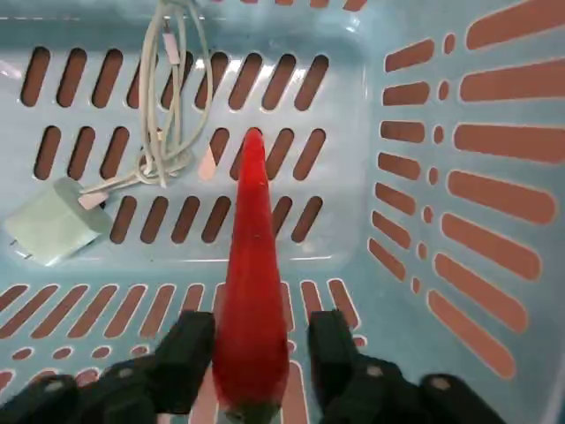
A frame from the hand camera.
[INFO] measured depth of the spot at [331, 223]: 0.253 meters
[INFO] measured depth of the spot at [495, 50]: 0.124 meters
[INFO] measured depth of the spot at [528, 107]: 0.112 meters
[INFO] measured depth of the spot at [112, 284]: 0.233 meters
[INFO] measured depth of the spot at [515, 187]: 0.118 meters
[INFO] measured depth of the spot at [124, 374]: 0.097 meters
